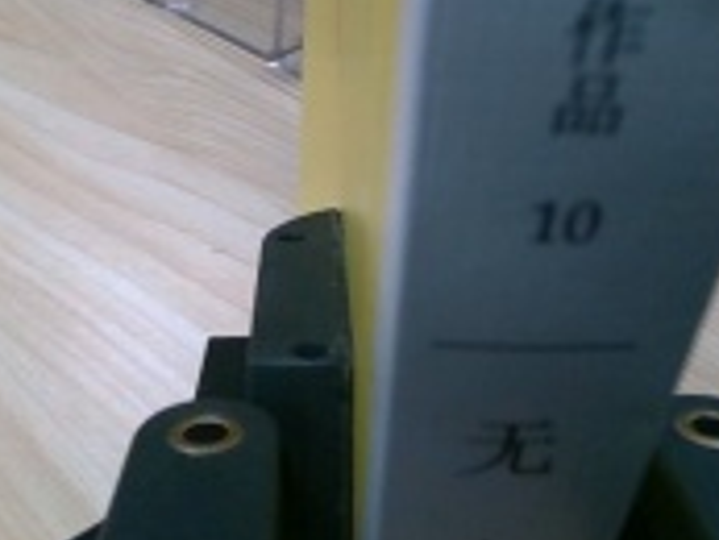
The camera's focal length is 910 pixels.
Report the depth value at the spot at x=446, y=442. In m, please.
Approx. 0.062 m.

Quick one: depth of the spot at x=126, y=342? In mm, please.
Approx. 228 mm.

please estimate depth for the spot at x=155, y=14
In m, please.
Approx. 0.349 m.

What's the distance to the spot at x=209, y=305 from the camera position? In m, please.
Approx. 0.240 m.

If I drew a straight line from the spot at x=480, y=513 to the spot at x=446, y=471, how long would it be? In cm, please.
Approx. 0.5 cm.

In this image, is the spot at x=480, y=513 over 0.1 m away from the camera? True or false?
False.

